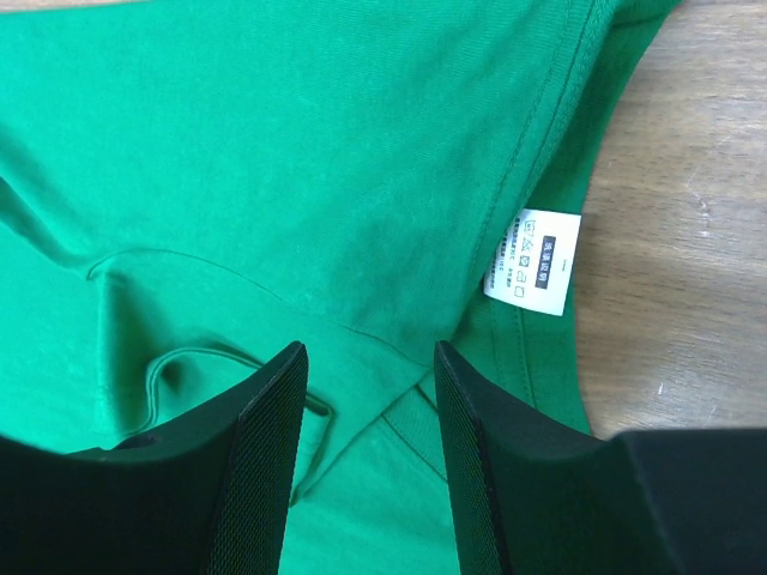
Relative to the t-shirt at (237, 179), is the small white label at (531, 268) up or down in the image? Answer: down
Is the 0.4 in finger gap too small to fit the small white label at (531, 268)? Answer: yes
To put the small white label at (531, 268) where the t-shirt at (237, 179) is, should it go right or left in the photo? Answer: left
